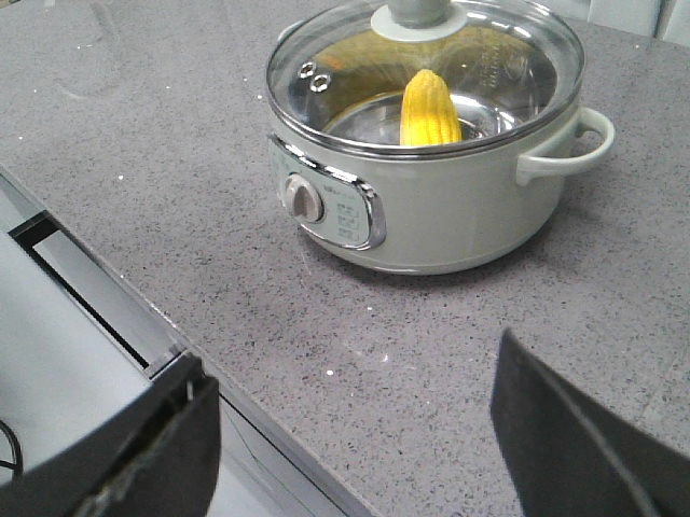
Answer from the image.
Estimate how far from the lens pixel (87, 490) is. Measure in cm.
~6.7 centimetres
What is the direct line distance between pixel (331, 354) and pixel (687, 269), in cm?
~28.4 centimetres
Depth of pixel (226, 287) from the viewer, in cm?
~45.5 centimetres
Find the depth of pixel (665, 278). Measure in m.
~0.413 metres
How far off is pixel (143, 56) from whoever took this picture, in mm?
~764 millimetres
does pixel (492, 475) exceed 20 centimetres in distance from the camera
Yes
